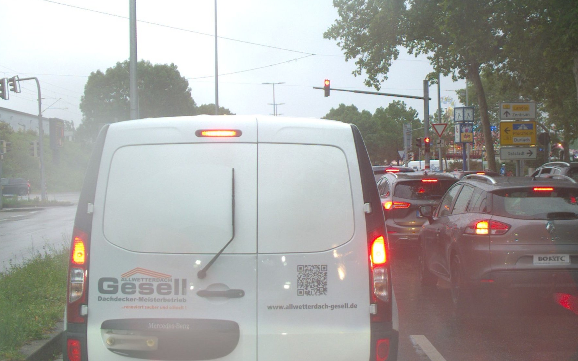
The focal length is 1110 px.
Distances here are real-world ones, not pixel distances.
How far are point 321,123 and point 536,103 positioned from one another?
3919 centimetres

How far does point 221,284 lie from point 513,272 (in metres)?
6.42

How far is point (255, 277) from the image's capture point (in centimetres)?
546

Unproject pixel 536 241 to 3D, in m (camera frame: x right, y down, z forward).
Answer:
(2.52, 0.62, 11.35)

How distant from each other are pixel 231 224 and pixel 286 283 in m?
0.40

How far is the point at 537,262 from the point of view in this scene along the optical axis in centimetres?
1132

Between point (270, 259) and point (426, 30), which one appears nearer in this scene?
point (270, 259)

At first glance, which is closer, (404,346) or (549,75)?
(404,346)

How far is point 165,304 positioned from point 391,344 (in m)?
1.14

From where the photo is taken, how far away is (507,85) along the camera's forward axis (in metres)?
43.5

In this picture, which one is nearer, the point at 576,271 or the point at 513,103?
the point at 576,271

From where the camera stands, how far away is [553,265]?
1131 centimetres

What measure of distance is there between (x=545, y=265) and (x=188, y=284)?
21.6 feet

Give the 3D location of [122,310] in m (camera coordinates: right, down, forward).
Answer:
(-0.82, 0.64, 5.49)

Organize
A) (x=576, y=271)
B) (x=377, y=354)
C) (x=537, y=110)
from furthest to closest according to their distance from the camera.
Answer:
(x=537, y=110) → (x=576, y=271) → (x=377, y=354)

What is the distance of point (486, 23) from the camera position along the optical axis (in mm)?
35489

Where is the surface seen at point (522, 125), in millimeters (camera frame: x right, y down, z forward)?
(9122, -2145, 43462)

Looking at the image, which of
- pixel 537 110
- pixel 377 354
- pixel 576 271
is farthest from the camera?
pixel 537 110

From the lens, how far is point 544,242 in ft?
37.2

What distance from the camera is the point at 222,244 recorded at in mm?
5482

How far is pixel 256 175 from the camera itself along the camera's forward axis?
18.0 feet

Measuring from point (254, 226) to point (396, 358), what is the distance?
978mm

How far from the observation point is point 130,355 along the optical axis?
214 inches
